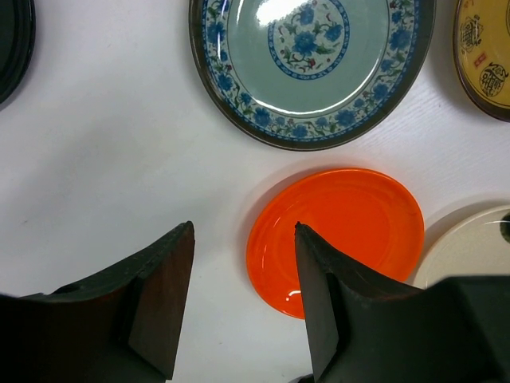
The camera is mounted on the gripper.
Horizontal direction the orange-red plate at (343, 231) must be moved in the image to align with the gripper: left.
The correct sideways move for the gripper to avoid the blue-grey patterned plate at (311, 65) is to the left.
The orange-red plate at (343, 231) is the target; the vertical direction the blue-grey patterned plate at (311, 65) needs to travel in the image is down.
